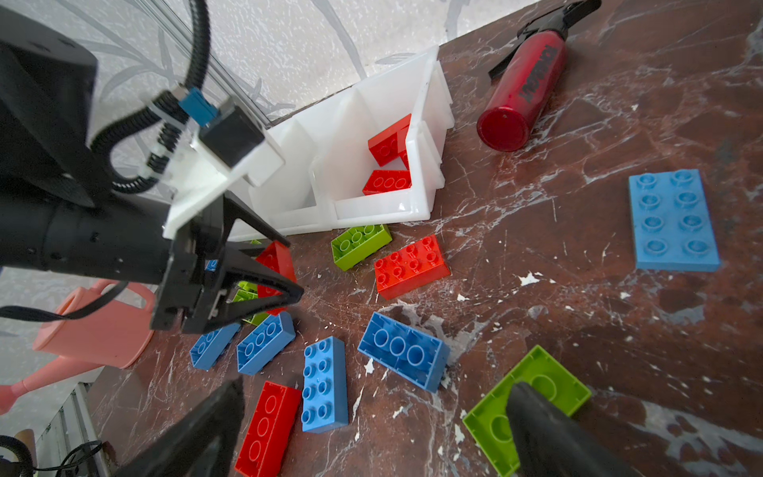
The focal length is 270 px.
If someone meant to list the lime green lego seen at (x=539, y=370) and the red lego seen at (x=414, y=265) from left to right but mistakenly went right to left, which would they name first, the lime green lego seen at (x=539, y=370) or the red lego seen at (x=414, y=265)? the lime green lego
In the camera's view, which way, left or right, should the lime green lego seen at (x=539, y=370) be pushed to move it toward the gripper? left
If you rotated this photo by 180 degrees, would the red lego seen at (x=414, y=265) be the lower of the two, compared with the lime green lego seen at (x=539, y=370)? yes
